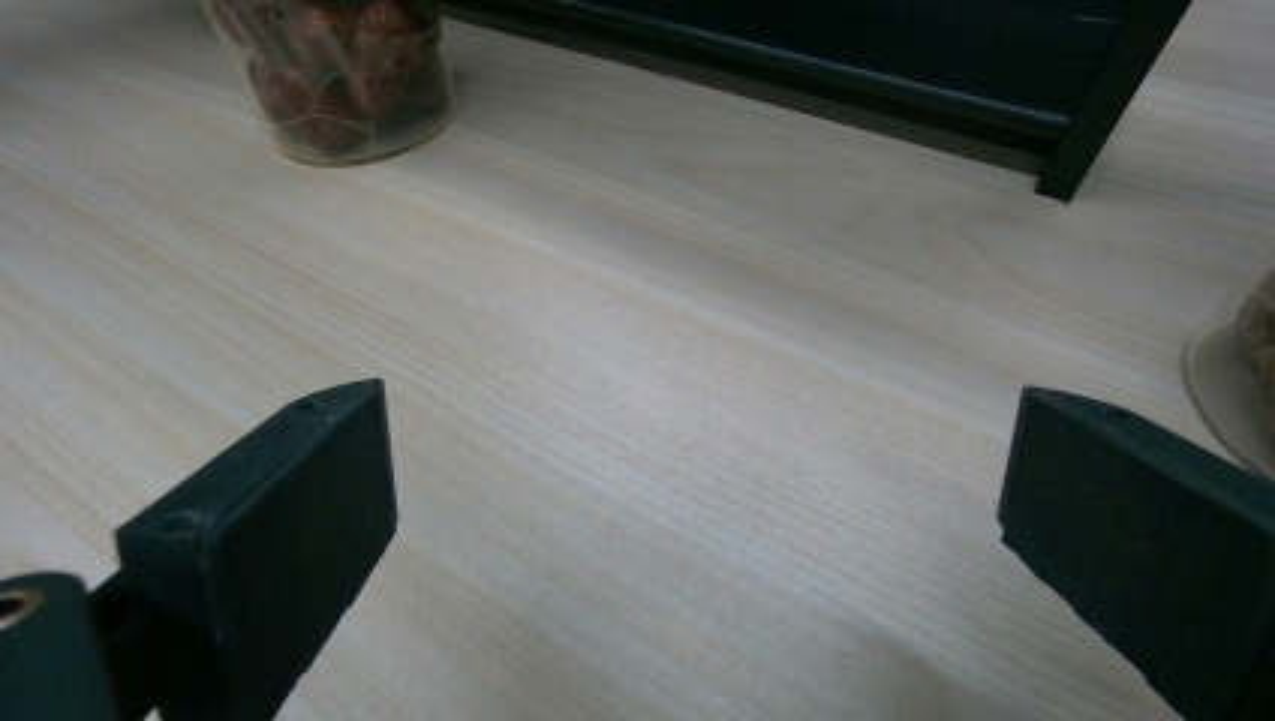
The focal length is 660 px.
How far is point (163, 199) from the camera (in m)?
0.200
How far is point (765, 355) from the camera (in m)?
0.152
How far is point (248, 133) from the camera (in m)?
0.224
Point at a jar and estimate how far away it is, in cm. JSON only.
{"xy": [338, 58], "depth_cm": 18.6}
